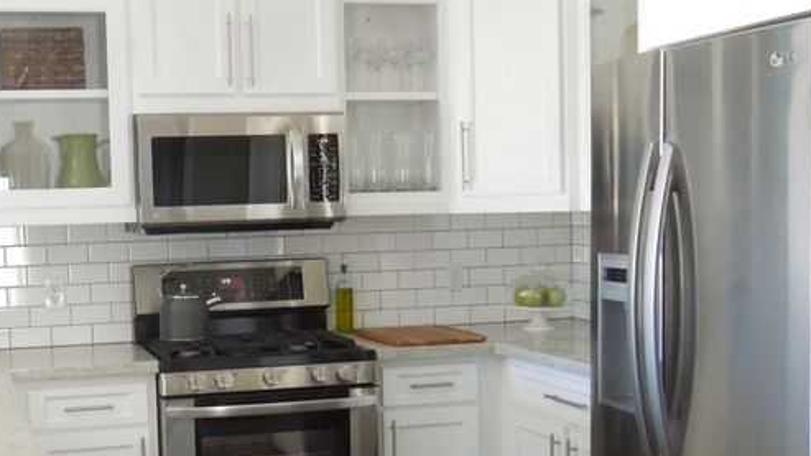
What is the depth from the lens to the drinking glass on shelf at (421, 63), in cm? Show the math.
Edges: (419, 41), (419, 91)
Real size across the line of sight ≈ 18.8 cm
Apparent size = 91 - 41 = 50 px
Focal length ≈ 1170 px
Depth = focal length · real size / apparent size = 1170 · 18.8 / 50 = 439.9 cm
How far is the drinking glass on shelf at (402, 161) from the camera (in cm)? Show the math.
Edges: (400, 131), (402, 190)
Real size across the line of sight ≈ 21.8 cm
Apparent size = √((402 - 400)² + (190 - 131)²) = 59 px
Depth = focal length · real size / apparent size = 1170 · 21.8 / 59 = 432.3 cm
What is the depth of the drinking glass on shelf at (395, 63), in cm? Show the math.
Edges: (397, 40), (396, 92)
Real size across the line of sight ≈ 19.1 cm
Apparent size = √((397 - 396)² + (92 - 40)²) = 52 px
Depth = focal length · real size / apparent size = 1170 · 19.1 / 52 = 429.8 cm
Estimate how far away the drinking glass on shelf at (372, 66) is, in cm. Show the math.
Edges: (374, 40), (374, 92)
Real size across the line of sight ≈ 19.4 cm
Apparent size = 92 - 40 = 52 px
Depth = focal length · real size / apparent size = 1170 · 19.4 / 52 = 436.5 cm
